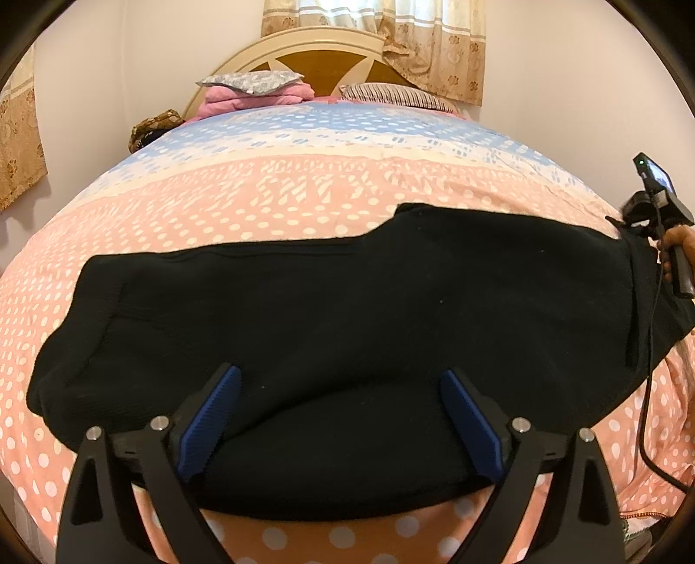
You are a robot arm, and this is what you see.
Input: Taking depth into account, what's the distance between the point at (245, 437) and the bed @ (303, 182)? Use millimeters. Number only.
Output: 257
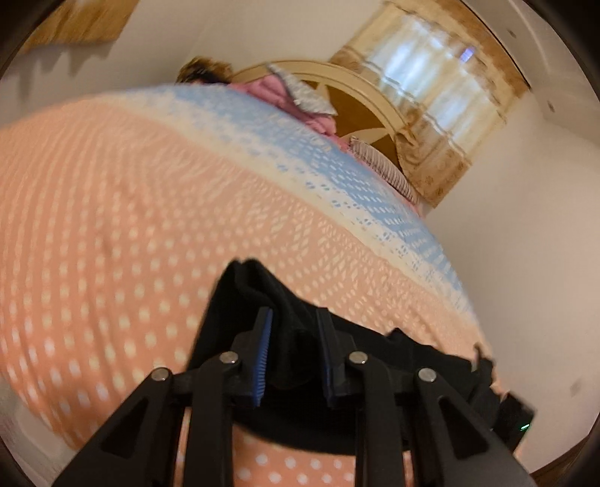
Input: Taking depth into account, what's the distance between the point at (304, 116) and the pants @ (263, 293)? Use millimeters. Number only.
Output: 1295
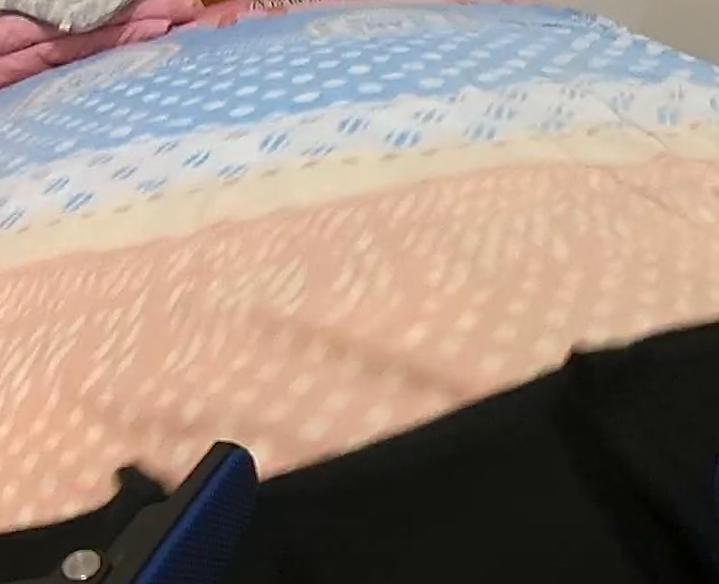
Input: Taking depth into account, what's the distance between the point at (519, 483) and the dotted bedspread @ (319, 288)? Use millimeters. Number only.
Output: 163
